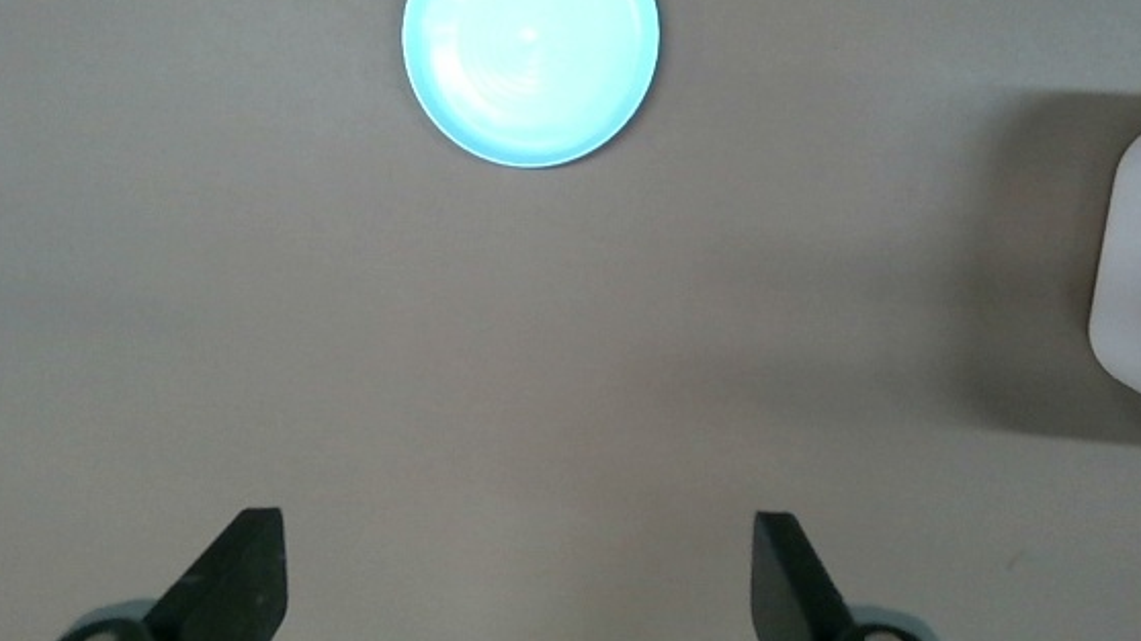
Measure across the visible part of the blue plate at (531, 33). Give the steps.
Real size: about 18.5 cm
Opposite edges: (402, 35), (658, 35)
Apparent size = 658 - 402 = 256 px
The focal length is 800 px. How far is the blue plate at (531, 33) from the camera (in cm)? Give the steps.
Distance from the camera = focal length * real size / apparent size = 800 * 18.5 / 256 = 57.8 cm
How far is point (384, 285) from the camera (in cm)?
61.9
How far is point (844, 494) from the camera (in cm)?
61.8
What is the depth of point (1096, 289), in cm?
57.2
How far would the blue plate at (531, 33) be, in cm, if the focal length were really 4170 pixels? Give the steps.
Distance from the camera = focal length * real size / apparent size = 4170 * 18.5 / 256 = 301.3 cm
